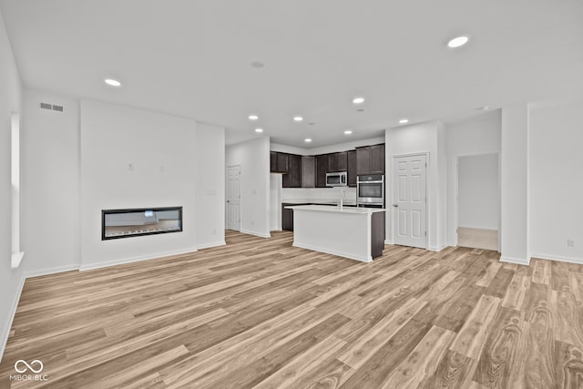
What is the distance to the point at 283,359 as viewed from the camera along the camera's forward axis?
200cm

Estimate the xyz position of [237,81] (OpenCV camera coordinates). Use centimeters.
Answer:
(-74, -154, 359)

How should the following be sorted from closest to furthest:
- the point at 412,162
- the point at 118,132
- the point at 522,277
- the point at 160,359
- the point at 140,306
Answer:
the point at 160,359 < the point at 140,306 < the point at 522,277 < the point at 118,132 < the point at 412,162

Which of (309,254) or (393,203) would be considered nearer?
(309,254)

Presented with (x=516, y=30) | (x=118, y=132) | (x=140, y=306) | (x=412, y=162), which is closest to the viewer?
(x=516, y=30)

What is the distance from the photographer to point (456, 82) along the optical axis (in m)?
3.59

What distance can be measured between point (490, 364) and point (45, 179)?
5.83 m

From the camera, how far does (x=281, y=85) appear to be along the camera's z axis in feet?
12.2

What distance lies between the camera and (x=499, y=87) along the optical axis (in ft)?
12.3

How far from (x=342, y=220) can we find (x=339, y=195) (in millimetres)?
3473

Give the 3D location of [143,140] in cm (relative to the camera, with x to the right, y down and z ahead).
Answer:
(-274, -100, 487)

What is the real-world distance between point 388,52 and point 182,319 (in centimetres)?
350

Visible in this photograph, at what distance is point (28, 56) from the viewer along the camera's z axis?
2.94 m

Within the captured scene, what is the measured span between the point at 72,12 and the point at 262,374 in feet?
10.6

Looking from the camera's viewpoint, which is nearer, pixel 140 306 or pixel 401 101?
pixel 140 306

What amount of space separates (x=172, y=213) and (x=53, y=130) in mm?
2240

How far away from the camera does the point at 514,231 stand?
4.71 metres

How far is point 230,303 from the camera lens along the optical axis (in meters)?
2.98

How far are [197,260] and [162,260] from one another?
25.6 inches

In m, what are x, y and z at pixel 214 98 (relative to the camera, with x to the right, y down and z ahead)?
(-1.25, -1.55, 4.25)

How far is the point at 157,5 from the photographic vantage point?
6.92 ft

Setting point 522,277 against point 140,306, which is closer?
point 140,306

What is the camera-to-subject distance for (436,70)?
128 inches
